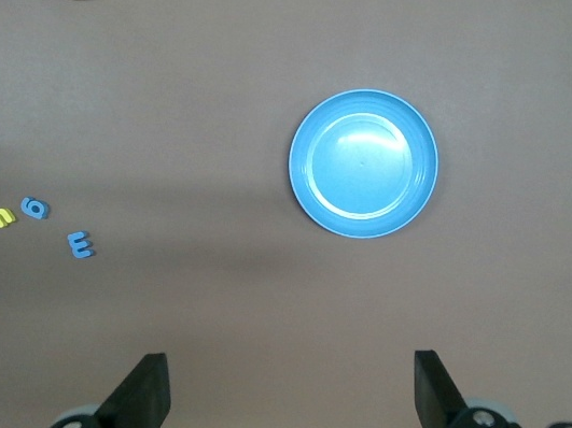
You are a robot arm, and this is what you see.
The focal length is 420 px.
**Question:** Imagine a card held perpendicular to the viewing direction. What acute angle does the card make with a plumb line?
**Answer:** 80 deg

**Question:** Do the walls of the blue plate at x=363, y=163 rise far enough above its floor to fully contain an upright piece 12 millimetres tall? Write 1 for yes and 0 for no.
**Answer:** 1

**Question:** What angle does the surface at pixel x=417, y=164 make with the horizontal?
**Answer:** 20 deg

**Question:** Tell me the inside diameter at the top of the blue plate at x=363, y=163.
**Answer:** 187 millimetres

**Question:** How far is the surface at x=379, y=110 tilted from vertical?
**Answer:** 73 deg

